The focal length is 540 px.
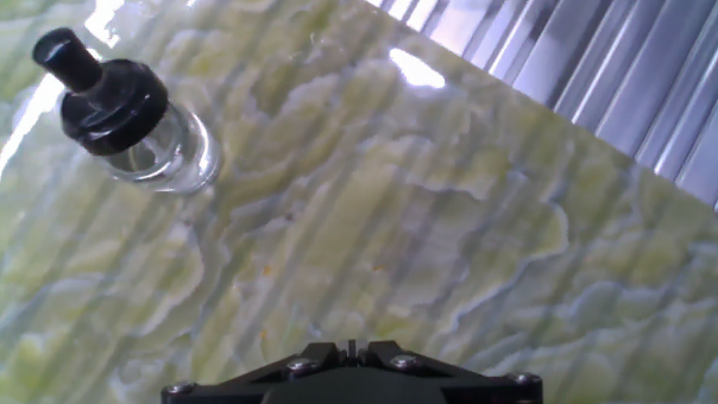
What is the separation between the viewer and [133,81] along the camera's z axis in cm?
32.2

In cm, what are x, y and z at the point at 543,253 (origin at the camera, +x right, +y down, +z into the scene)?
(15.2, 4.2, 44.1)

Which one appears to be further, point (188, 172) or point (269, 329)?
point (269, 329)

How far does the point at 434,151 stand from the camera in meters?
0.443

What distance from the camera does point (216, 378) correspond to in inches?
16.87

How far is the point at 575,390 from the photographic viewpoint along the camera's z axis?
1.430ft

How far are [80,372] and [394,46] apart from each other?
363 millimetres

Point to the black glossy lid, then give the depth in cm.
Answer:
[113,101], 31.8 cm

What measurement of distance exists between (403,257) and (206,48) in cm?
23.6

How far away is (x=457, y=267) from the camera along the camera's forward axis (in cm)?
43.9

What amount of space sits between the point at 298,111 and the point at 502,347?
0.835 ft

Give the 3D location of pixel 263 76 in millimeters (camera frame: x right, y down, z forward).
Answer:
(-79, -103, 444)

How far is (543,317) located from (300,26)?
312mm

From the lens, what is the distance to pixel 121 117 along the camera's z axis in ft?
1.044

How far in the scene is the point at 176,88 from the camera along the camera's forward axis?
44.2cm

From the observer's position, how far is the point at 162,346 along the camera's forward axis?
1.410ft

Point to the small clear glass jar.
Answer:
(177, 166)

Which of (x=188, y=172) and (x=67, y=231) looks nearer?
(x=188, y=172)
